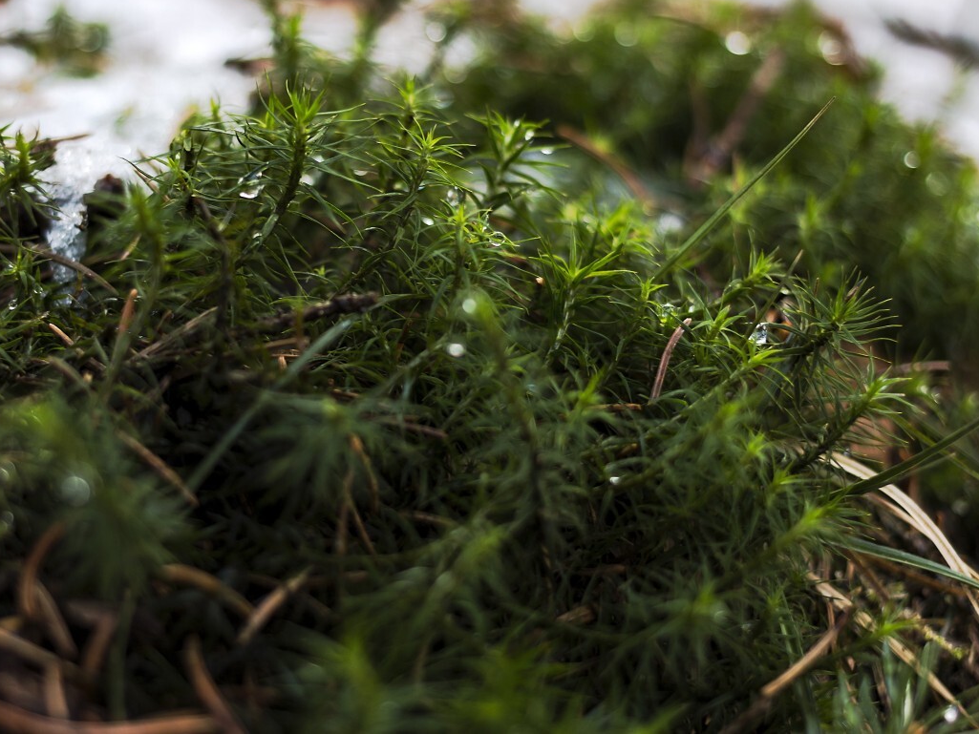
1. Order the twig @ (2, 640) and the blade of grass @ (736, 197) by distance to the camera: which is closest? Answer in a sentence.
The twig is the nearer one.
